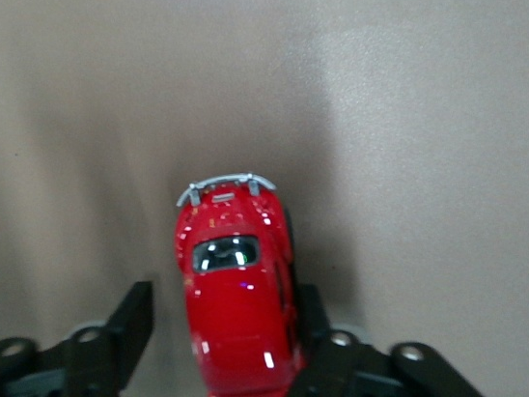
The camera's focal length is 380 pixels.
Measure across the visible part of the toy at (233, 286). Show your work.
True size ≈ 3.7 cm
Endpoints: (185, 291), (291, 282)
Size in the image = √((291 − 185)² + (291 − 282)²) = 106 px
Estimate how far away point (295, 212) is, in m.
0.153
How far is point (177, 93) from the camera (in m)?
0.151
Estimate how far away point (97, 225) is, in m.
0.162
